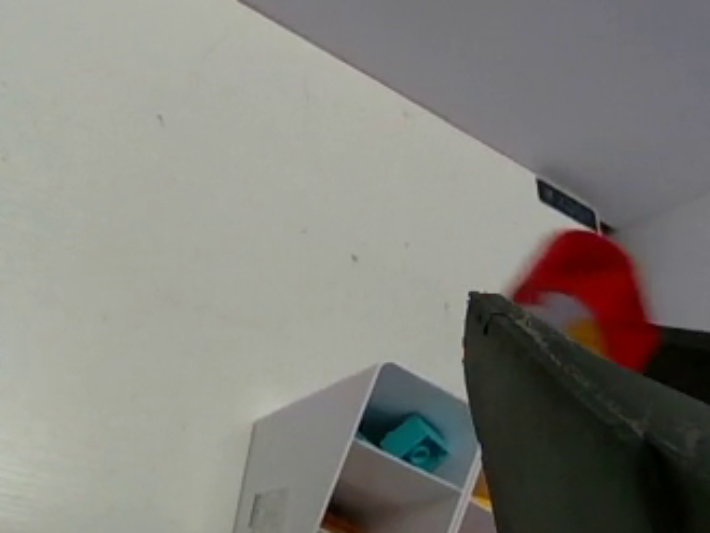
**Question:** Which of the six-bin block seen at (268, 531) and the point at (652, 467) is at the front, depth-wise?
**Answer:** The point at (652, 467), I think.

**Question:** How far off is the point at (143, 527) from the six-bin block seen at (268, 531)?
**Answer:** The distance is about 3.0 inches.

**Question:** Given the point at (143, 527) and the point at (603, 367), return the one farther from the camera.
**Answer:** I think the point at (143, 527).

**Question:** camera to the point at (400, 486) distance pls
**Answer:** Estimated at 22.0 inches.

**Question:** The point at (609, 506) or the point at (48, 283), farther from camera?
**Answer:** The point at (48, 283) sits farther back.

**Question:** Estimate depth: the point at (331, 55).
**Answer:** 32.6 inches or so.

